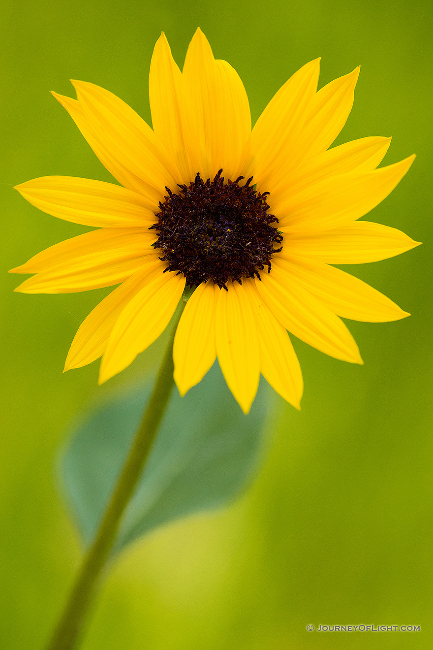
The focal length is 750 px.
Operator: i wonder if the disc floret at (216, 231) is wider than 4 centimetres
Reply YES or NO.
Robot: NO
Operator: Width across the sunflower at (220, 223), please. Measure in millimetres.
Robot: About 73 millimetres
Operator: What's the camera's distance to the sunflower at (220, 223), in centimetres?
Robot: About 14.3 centimetres
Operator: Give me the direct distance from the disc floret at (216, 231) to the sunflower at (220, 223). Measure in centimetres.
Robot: About 0.2 centimetres
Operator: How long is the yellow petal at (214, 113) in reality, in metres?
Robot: About 0.028 metres
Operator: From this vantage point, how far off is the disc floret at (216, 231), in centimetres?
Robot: About 14.2 centimetres
